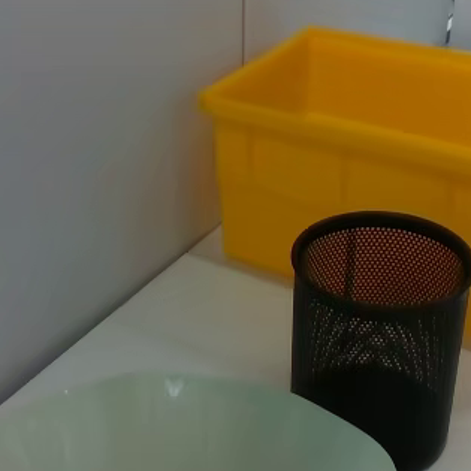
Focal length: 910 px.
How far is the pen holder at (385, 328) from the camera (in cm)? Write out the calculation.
Physical size ~ 7.5 cm
Opposite edges: (294, 326), (457, 355)
Size in the image = sqrt((457 - 294)**2 + (355 - 326)**2) = 166 px
Depth = focal length * physical size / size in the image = 910 * 7.5 / 166 = 41.1 cm
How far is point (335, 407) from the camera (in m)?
0.422
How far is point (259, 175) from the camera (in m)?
0.550
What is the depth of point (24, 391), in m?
0.504
